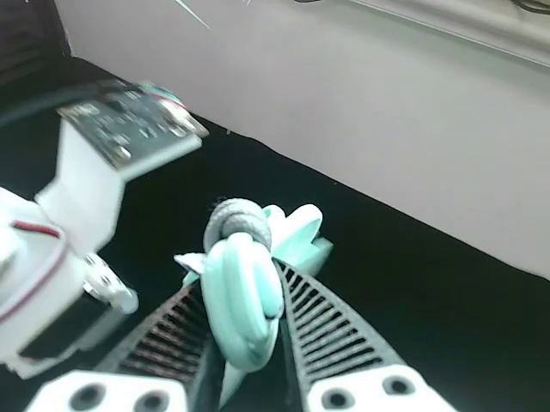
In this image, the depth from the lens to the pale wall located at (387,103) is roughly 43.1cm.
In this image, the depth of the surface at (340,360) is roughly 8.5cm.
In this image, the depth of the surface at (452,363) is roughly 38.9cm.
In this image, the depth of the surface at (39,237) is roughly 16.8cm.
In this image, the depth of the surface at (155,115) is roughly 16.3cm.
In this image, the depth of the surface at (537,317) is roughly 42.7cm.
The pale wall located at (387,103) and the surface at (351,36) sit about 8.2cm from each other.
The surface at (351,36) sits 39.8cm from the camera.
